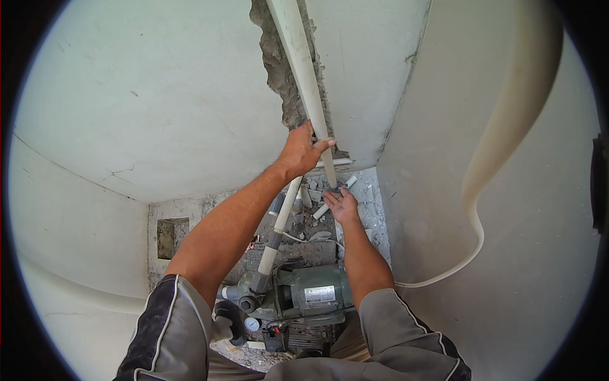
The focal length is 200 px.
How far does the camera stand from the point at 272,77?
1.114 ft

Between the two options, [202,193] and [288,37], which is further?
[202,193]

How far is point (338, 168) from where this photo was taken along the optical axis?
2.468ft

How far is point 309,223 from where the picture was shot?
2.511 ft

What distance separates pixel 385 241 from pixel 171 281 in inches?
26.98

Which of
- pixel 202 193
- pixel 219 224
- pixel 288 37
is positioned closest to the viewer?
pixel 288 37

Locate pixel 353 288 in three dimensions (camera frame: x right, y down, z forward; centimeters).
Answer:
(10.1, 23.0, 37.8)

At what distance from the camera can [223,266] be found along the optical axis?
0.24 meters

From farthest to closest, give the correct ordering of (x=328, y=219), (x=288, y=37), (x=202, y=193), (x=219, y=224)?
(x=202, y=193)
(x=328, y=219)
(x=219, y=224)
(x=288, y=37)

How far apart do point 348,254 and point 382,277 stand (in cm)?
12.0

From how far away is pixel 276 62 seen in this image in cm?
31.1

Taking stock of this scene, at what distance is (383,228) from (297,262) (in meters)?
0.34

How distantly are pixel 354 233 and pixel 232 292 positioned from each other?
17.14 inches

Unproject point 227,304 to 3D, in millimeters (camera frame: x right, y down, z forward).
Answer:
(-343, 518, 669)

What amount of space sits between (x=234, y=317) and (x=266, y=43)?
91.1 cm

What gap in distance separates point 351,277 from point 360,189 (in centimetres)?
42.2

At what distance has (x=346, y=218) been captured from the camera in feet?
1.86

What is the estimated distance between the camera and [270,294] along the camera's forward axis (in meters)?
0.45

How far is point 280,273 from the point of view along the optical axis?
0.50m

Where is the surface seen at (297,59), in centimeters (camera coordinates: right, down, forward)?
(-1.4, -16.0, 21.4)

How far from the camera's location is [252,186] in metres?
0.31

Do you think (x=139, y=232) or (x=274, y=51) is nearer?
(x=274, y=51)
